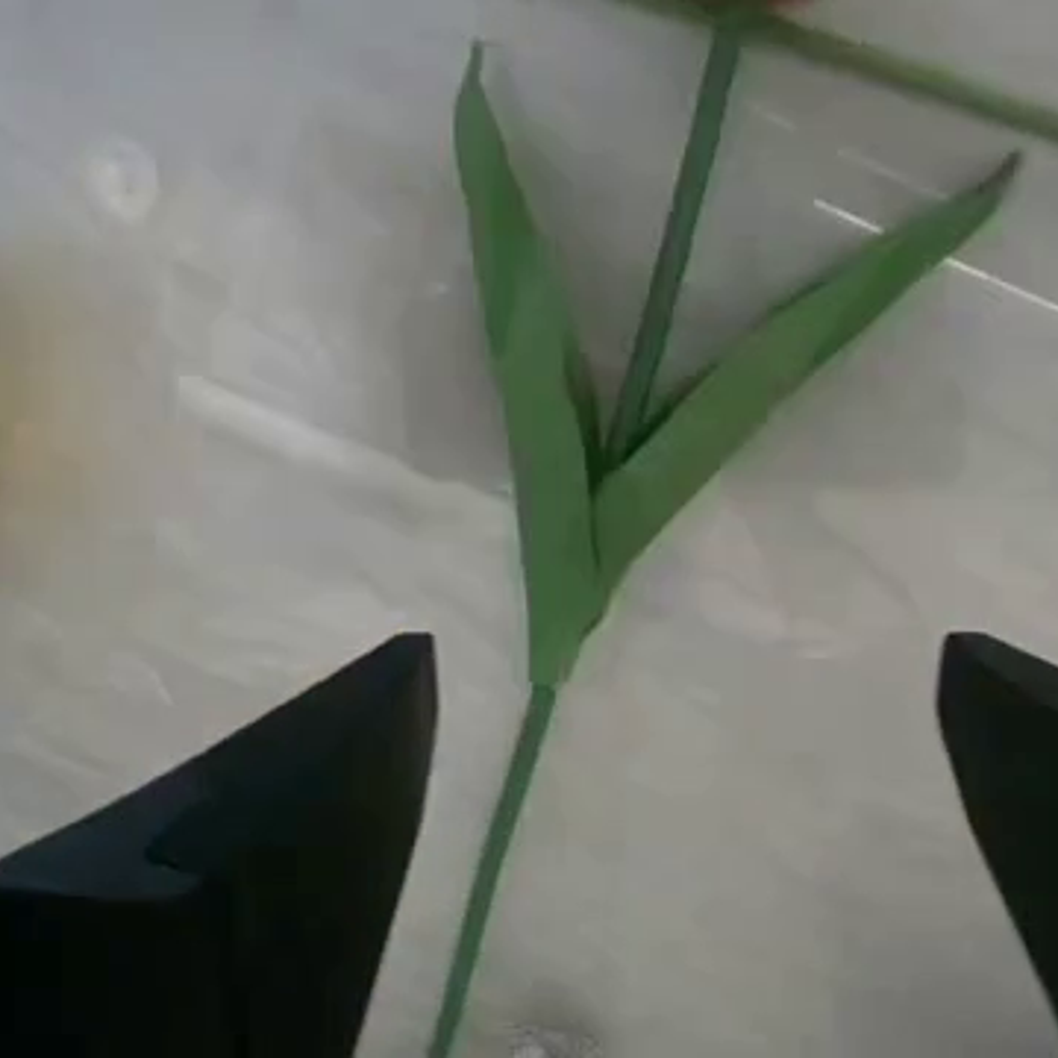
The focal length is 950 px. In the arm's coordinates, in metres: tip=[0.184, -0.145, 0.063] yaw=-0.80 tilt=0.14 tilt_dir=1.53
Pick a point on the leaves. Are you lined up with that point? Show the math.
Leaves: at (565, 483)
Spot straight below the gripper: (713, 519)
Error right in the picture ≈ -0.027 m
Error up in the picture ≈ 0.008 m
Picture right, in the arm's axes = (cos(yaw), sin(yaw)) = (cos(-0.80), sin(-0.80)) = (0.697, -0.717)
Picture up, in the arm's axes = (-sin(yaw), cos(yaw)) = (0.717, 0.697)
Move = error right × picture right + error up × picture up = -0.027 × (0.697, -0.717) + 0.008 × (0.717, 0.697) = (-0.013, 0.025) m
Target = tip + move = (0.184, -0.145) + (-0.013, 0.025) = (0.171, -0.120) m
Length of the move = √((-0.013)² + 0.025²) = 0.028 m
Lined up (within 0.02 m)? 0.028 ≥ 0.02, so no
